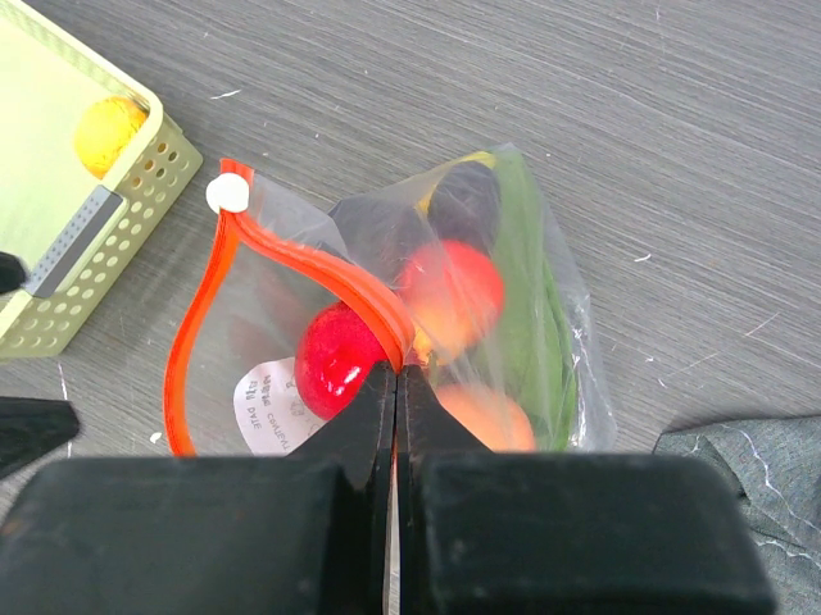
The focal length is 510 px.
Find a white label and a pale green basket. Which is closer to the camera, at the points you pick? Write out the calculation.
White label: pixel (275, 422), depth ≈ 27.8 cm
Pale green basket: pixel (53, 76), depth ≈ 41.0 cm
Comparison: 27.8 < 41.0
Closer: white label
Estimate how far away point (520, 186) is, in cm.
36.8
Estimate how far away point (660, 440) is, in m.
0.345
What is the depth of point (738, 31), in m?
0.373
